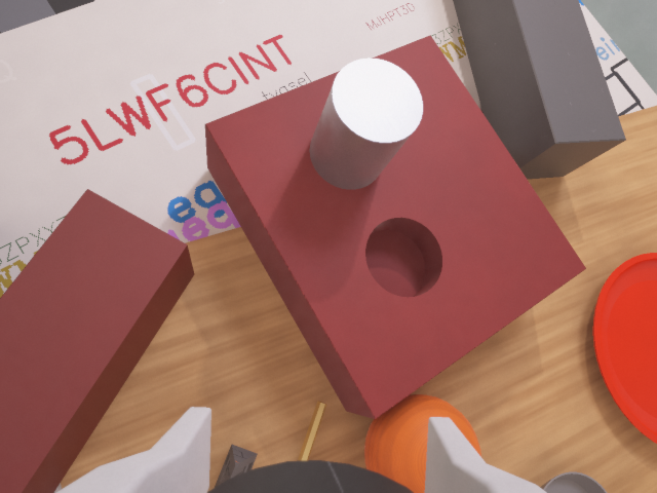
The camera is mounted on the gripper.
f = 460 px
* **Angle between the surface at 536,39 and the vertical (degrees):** 90 degrees
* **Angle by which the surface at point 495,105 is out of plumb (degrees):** 0 degrees
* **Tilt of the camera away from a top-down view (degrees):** 20 degrees
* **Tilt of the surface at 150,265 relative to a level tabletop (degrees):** 0 degrees
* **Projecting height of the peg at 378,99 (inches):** 2 inches
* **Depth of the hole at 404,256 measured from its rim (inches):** 1 inch
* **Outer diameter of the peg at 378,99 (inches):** 2 inches
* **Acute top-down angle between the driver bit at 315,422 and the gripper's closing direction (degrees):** 73 degrees
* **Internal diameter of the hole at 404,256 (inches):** 2 inches
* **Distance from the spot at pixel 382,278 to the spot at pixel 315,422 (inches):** 4 inches
